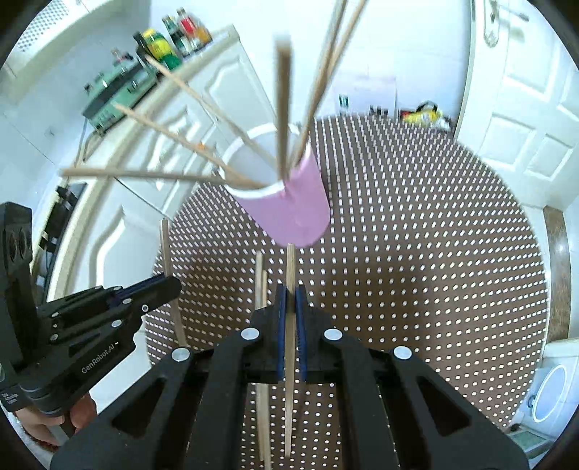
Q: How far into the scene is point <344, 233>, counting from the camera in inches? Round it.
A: 9
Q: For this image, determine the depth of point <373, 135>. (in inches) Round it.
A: 11
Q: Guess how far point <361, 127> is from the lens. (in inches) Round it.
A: 12
